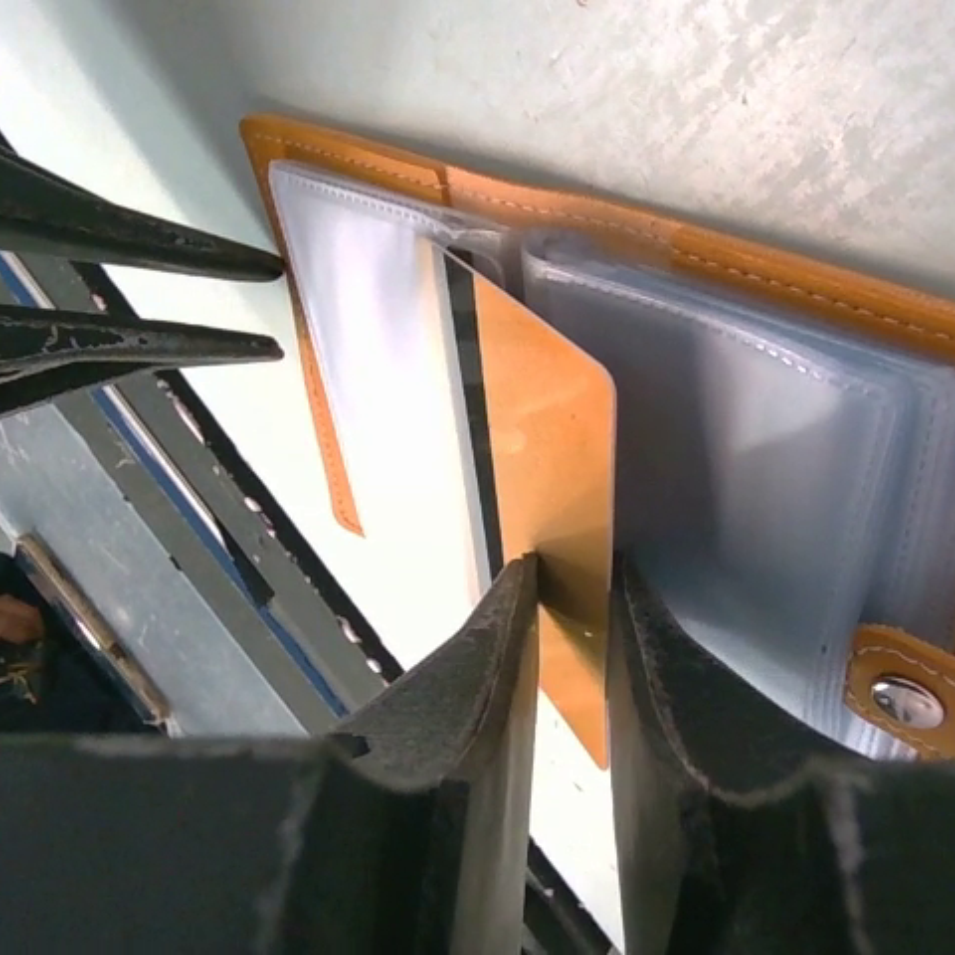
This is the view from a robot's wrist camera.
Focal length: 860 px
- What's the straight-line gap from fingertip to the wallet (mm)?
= 45
